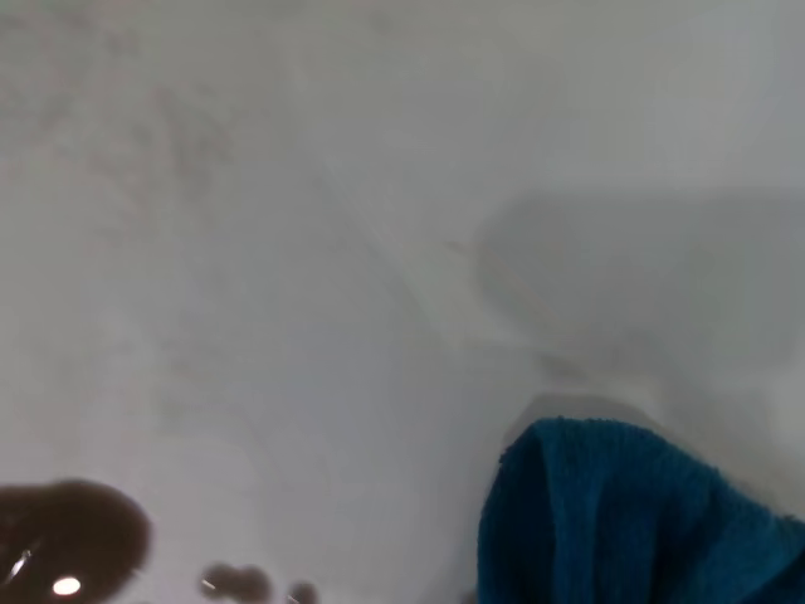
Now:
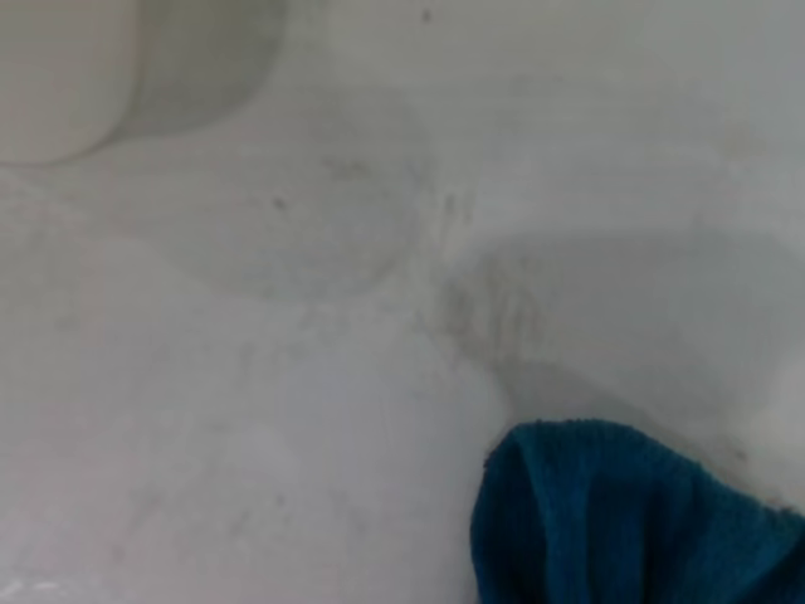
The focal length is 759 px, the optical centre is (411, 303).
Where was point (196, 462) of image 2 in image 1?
out of view
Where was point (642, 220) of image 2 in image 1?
[339, 40]
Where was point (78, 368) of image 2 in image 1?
out of view
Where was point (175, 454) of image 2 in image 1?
out of view
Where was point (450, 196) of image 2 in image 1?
[131, 44]
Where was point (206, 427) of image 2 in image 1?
out of view
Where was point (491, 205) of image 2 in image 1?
[175, 46]
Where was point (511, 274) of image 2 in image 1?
[205, 112]
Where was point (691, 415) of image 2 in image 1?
[410, 221]
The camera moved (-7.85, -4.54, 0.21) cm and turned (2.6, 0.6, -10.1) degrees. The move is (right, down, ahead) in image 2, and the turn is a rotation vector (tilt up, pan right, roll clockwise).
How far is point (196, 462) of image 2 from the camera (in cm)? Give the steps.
Match in image 1: out of view, so can't triangulate
Depth by eye ≈ 19.0 cm
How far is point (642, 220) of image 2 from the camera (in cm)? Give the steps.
Match in image 1: (339, 40)
Lens distortion: small
Corrected for the turn = (339, 40) rotated by (-2.6, -0.6, 10.1) degrees = (376, 69)
Disparity in x = 376 − 642 = -266 px
Pixels from centre = 376 − 411 = -35 px
Depth = (focal length × move right − pixels from centre × move ahead) ÷ disparity = (759 × (-7.85) − (-35) × 0.21) ÷ (-266) = (-5958.15 − (-7.35)) ÷ (-266) = -5950.8 ÷ (-266) = 22.4 cm
